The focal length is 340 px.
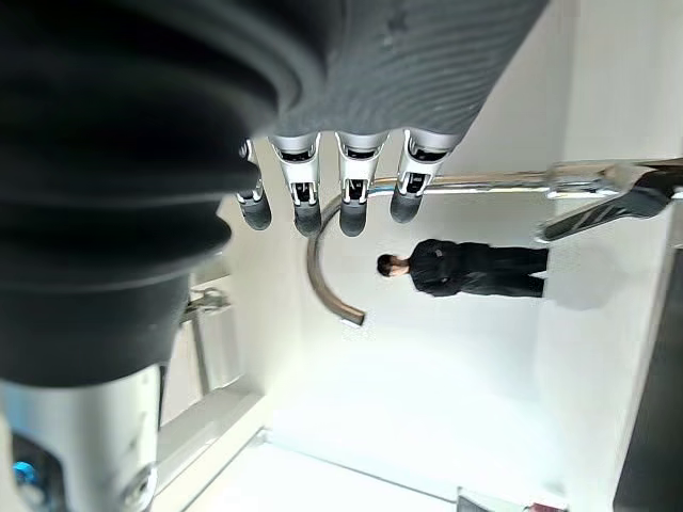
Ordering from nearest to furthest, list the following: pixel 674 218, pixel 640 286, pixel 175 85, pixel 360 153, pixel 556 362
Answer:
pixel 175 85 < pixel 360 153 < pixel 674 218 < pixel 640 286 < pixel 556 362

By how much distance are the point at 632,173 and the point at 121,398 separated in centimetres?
43.5

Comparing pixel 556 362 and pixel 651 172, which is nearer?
pixel 651 172

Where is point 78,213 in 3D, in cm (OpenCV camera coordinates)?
(-3.7, -0.9, 5.0)

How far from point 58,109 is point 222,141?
2.5cm

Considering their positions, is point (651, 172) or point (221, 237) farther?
point (651, 172)

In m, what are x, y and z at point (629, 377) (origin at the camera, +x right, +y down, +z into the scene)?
(0.420, 0.145, 0.465)

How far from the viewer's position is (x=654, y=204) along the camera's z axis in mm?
321

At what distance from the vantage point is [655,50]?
1.646ft

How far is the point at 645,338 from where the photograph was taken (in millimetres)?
436

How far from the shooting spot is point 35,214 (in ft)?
0.155

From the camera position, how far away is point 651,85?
1.672 ft

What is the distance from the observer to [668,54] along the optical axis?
46.2 cm

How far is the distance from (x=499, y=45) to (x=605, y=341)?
68.0 cm

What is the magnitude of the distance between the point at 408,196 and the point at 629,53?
761 millimetres

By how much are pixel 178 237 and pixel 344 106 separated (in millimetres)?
51

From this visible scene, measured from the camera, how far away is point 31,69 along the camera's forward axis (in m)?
0.041

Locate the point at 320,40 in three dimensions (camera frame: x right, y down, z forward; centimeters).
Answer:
(-0.1, -4.2, 6.1)

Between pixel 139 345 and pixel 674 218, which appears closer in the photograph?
pixel 139 345

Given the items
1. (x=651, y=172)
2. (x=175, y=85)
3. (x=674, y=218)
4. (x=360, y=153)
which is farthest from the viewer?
(x=674, y=218)

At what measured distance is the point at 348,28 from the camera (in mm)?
61

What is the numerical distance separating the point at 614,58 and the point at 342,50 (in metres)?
0.933

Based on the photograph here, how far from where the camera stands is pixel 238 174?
69mm
